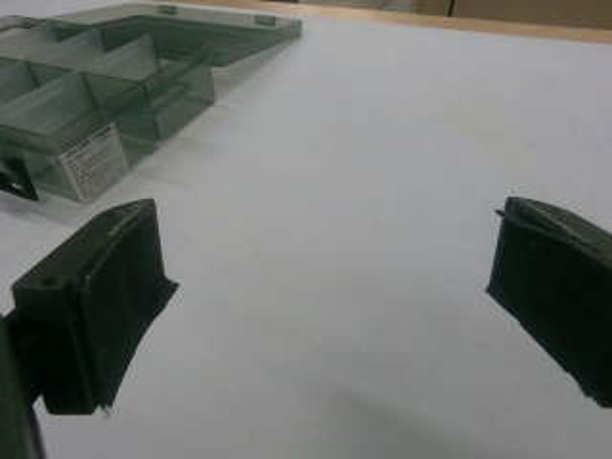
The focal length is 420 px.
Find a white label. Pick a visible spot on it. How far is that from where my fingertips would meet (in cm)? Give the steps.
Where the fingertips would meet: at (330, 253), depth ≈ 11.2 cm
White label: at (94, 161), depth ≈ 21.0 cm
Ahead = object depth - fingertip depth = 21.0 - 11.2 = 9.8 cm
Right of the fingertips ≈ -11.2 cm
Down from the fingertips ≈ -4.1 cm
Total distance = sqrt(ahead^2 + right^2 + down^2) = sqrt(9.8^2 + (-11.2)^2 + (-4.1)^2) = 15.4 cm
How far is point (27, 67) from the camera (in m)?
0.259
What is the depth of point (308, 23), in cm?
40.8
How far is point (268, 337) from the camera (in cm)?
15.6
